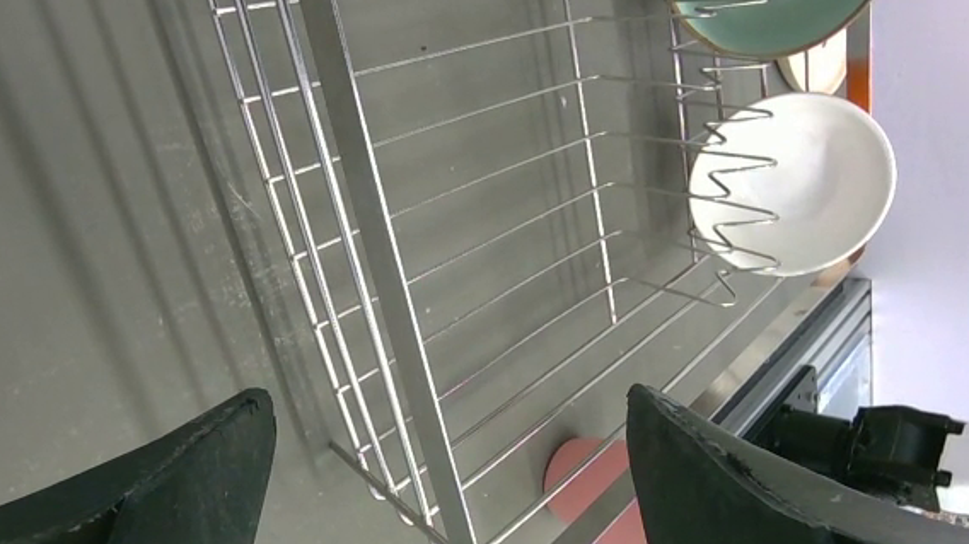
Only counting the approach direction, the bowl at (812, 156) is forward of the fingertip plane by 27 centimetres.
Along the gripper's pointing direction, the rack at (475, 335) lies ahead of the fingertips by 15 centimetres.
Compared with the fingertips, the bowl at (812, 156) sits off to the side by 23 centimetres to the right.
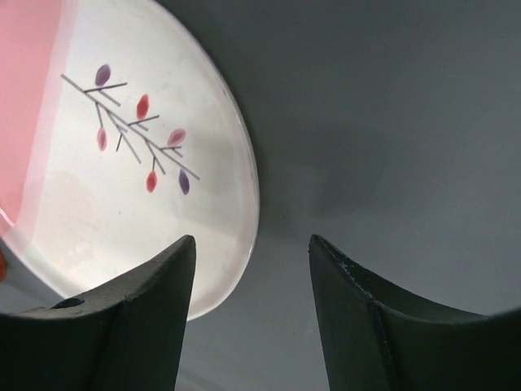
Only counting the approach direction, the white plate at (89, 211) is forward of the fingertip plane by 5 centimetres.
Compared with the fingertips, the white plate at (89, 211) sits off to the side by 11 centimetres to the left.
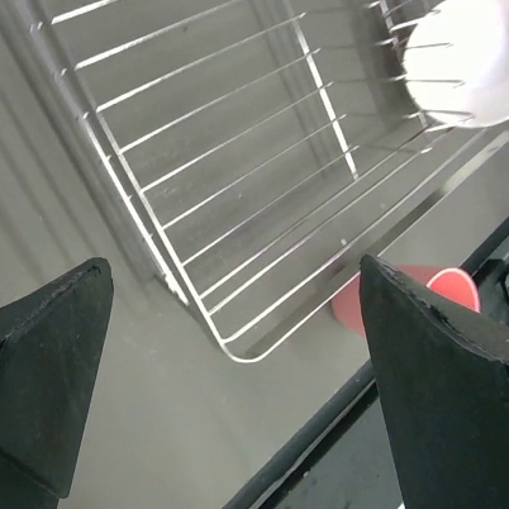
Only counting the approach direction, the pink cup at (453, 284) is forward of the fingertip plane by 13 centimetres.
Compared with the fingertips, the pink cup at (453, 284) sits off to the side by 18 centimetres to the right.
